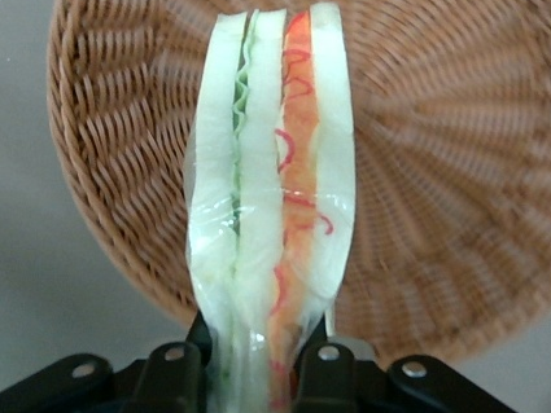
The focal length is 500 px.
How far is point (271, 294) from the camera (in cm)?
13.1
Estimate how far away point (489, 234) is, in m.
0.28
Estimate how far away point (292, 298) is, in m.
0.13
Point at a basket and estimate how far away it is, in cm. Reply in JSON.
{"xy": [482, 95], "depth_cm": 26.9}
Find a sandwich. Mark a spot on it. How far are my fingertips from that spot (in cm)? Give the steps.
Where the fingertips would meet: pixel (266, 313), depth: about 16.3 cm
Sandwich: pixel (272, 224), depth: about 13.8 cm
Ahead = object depth - fingertip depth = 13.8 - 16.3 = -2.5 cm
Right of the fingertips: about 0.4 cm
Down from the fingertips: about -3.3 cm
Total distance = sqrt(ahead^2 + right^2 + down^2) = sqrt((-2.5)^2 + 0.4^2 + (-3.3)^2) = 4.2 cm
